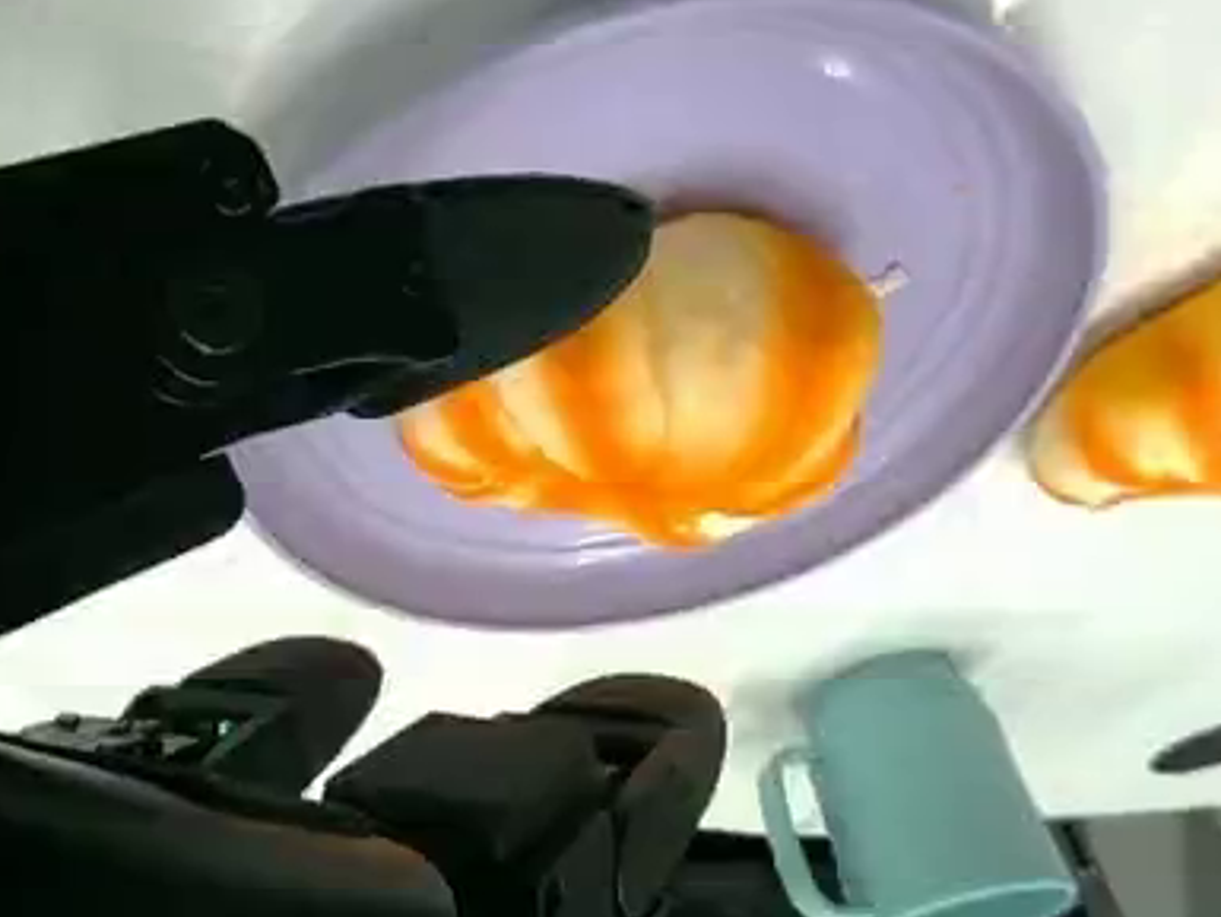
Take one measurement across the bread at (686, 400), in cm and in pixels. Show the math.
Physical span ≈ 8.4 cm
Opposite edges: (536, 513), (856, 274)
Span in the image = √((856 − 536)² + (513 − 274)²) = 399 px
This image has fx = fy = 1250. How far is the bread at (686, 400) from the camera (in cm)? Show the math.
Depth = focal length × physical span / span in the image = 1250 × 8.4 / 399 = 26.3 cm
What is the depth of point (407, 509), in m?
0.318
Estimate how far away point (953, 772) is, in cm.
43.2
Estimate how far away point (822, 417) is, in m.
0.253
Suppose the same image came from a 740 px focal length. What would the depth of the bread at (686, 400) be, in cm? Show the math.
Depth = focal length × physical span / span in the image = 740 × 8.4 / 399 = 15.6 cm
